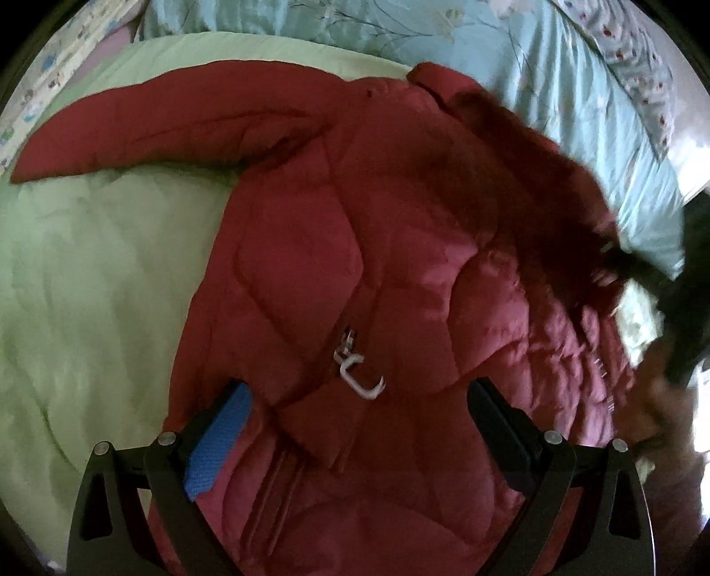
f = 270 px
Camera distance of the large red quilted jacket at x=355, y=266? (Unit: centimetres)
The large red quilted jacket at x=355, y=266 lies at roughly 21.1 cm from the camera.
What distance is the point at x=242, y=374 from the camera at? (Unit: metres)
From where the picture was taken, the point at x=242, y=374 is about 0.153 m away.
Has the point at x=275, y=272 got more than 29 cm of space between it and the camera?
no
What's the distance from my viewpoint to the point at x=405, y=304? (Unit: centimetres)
The point at x=405, y=304 has a depth from the camera of 20.9 cm.
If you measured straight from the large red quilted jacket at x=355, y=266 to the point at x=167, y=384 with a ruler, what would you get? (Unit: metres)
The estimated distance from the point at x=167, y=384 to the large red quilted jacket at x=355, y=266 is 0.177 m.
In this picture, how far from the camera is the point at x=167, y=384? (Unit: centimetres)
In this image, the depth of the point at x=167, y=384 is roughly 17.7 cm.
